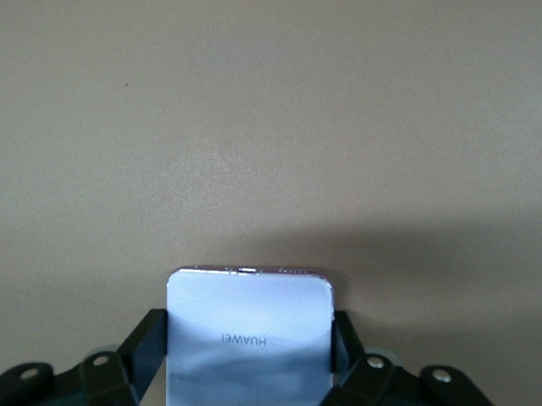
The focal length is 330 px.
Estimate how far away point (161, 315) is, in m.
0.145
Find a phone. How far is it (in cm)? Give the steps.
Pixel: (249, 329)
Edges: (168, 335), (330, 335)
Span in pixels = 330 - 168 = 162 px
Real span ~ 7.1 cm
Distance = focal length * real span / span in pixels = 330 * 7.1 / 162 = 14.5 cm
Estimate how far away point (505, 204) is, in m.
0.145
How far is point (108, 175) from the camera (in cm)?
17.0
